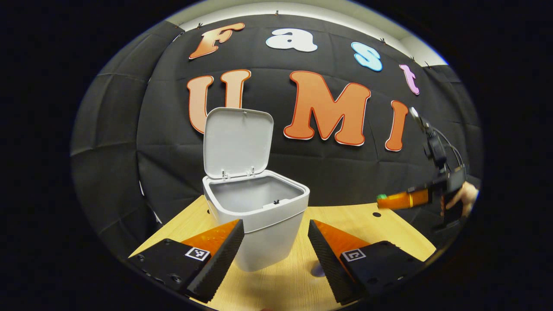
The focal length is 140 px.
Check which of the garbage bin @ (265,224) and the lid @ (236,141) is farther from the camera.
the lid

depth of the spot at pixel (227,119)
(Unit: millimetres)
about 334 millimetres

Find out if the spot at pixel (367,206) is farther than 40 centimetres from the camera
yes

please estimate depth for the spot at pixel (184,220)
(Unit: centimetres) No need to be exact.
about 46 centimetres

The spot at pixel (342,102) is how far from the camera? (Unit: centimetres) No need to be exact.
about 49 centimetres

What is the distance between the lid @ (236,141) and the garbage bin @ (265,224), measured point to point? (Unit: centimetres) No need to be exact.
about 26 centimetres

